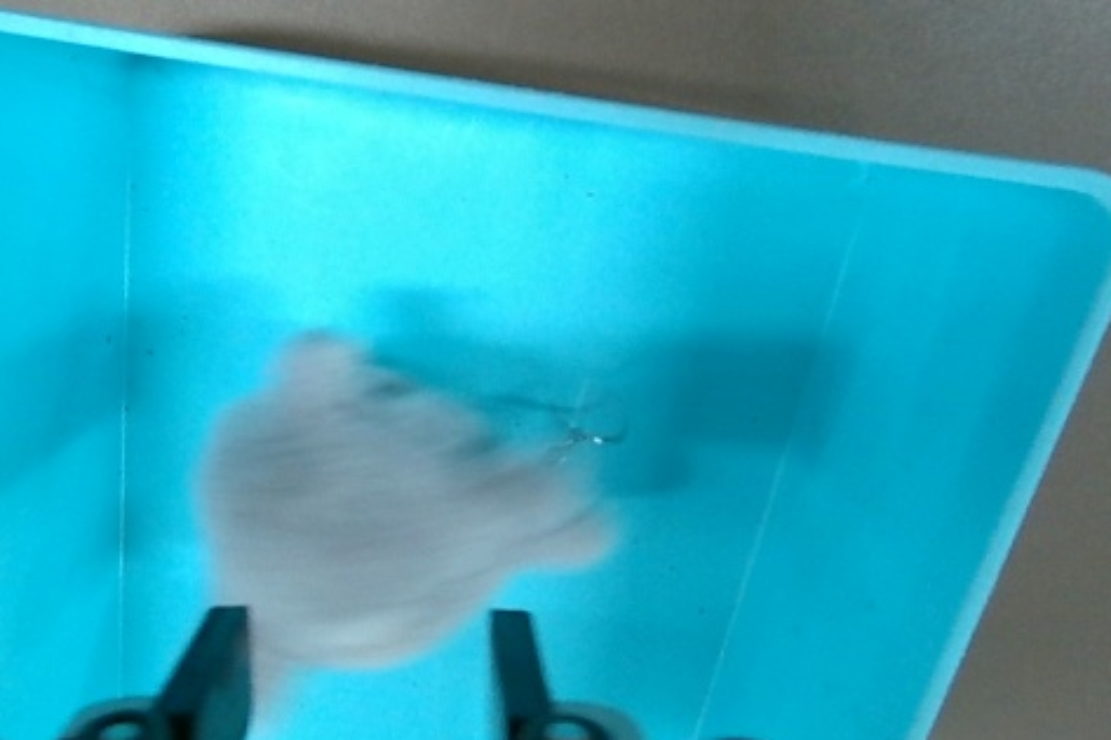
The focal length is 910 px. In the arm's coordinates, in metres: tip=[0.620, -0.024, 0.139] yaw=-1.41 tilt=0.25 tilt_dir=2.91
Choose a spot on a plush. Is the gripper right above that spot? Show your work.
Plush: pixel (369, 525)
Going straight down, the gripper lands at: (426, 427)
Offset right in the image ≈ -0.014 m
Offset up in the image ≈ -0.019 m
Image right, in the arm's axes = (cos(yaw), sin(yaw)) = (cos(-1.41), sin(-1.41)) = (0.160, -0.987)
Image up, in the arm's axes = (-sin(yaw), cos(yaw)) = (0.987, 0.160)
Move = offset right × image right + offset up × image up = -0.014 × (0.160, -0.987) + (-0.019) × (0.987, 0.160) = (-0.021, 0.011) m
Goal = tip + move = (0.620, -0.024) + (-0.021, 0.011) = (0.599, -0.013) m
Length of the move = √((-0.021)² + 0.011²) = 0.024 m
Lined up (within 0.02 m)? 0.024 ≥ 0.02, so no
